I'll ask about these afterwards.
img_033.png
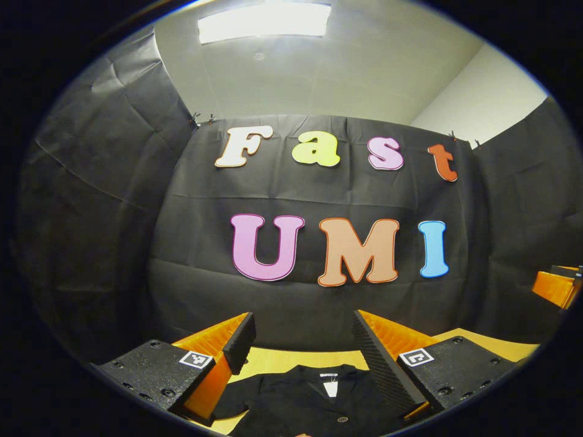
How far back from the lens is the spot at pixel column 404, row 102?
153.2 centimeters
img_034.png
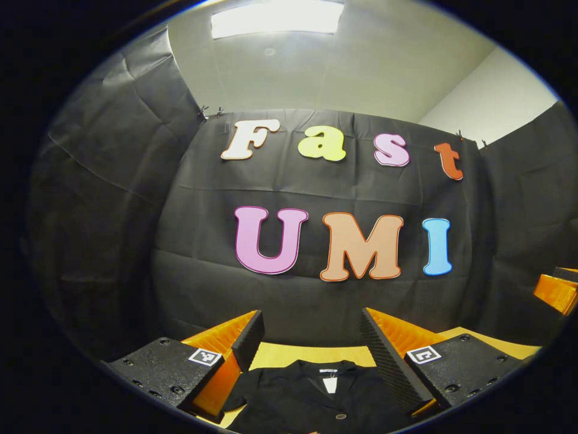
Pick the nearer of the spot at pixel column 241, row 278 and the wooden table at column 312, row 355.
the wooden table at column 312, row 355
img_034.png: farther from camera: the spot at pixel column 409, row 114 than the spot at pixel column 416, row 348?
yes
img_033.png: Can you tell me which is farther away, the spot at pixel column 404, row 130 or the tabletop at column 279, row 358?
the spot at pixel column 404, row 130
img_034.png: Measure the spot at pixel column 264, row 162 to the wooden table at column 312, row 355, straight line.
96.9 centimeters
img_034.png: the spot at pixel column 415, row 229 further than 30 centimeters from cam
yes
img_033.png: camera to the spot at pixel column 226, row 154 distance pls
94.8 centimeters
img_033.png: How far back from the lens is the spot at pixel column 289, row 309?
67.3 centimeters
